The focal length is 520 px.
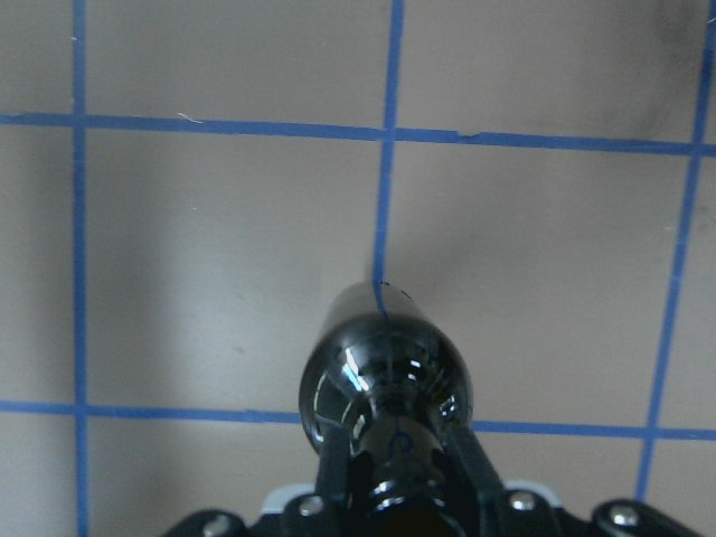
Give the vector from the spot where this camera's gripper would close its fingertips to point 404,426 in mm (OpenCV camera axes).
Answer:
(2, -9, 4)

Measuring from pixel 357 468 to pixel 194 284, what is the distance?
12.71 inches

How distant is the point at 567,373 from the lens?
17.17 inches

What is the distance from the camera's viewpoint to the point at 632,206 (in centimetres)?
41.6

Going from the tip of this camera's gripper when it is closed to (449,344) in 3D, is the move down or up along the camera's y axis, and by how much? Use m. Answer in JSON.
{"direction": "up", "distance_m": 0.026}

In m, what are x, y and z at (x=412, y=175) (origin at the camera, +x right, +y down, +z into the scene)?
(0.038, -0.072, 0.411)

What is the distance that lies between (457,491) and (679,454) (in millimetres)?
425

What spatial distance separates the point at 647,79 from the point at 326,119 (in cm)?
25.2

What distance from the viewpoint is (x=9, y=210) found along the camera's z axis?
1.353ft

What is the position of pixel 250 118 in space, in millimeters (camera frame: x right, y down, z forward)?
(-90, -115, 404)

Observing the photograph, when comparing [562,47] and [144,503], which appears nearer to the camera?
[562,47]

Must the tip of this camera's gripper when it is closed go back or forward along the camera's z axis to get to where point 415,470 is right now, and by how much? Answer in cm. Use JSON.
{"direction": "back", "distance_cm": 2.6}

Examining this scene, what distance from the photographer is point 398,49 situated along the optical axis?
39.8 cm

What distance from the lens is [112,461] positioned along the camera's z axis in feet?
1.455

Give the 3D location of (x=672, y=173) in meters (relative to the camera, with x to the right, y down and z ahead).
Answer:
(0.247, -0.073, 0.413)

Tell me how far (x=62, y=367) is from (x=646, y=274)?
1.610 feet

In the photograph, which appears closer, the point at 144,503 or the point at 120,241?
the point at 120,241

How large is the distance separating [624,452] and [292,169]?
0.371m

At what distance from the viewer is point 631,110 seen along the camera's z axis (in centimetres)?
40.5

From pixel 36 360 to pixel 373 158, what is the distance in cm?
32.6

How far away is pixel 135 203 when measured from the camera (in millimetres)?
412

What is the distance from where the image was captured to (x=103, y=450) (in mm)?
442

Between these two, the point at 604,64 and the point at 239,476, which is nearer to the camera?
the point at 604,64

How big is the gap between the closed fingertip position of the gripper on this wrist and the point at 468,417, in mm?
66

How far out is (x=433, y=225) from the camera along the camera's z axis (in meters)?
0.417
